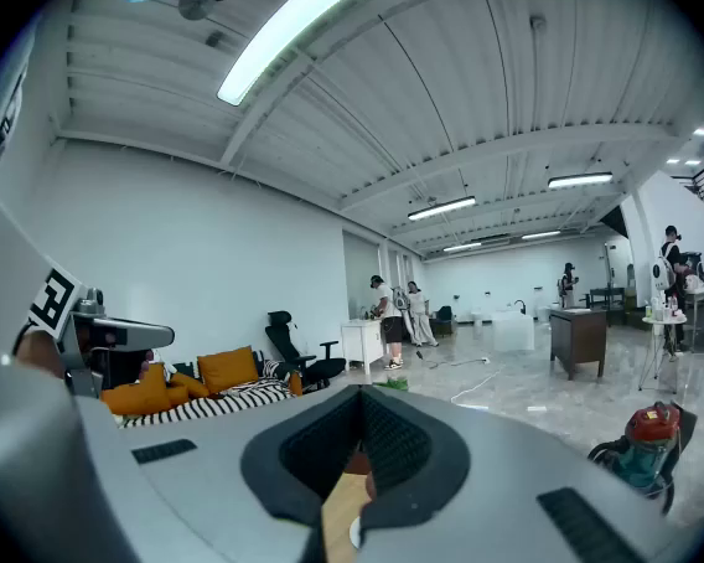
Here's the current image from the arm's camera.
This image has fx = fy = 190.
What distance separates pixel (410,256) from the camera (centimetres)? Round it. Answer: 550cm
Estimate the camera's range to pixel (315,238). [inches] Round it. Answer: 113in
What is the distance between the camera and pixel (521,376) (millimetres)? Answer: 1641mm
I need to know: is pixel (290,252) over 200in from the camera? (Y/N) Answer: N
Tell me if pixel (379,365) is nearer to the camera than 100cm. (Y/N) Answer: N
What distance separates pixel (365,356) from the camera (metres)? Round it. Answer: 2.71m
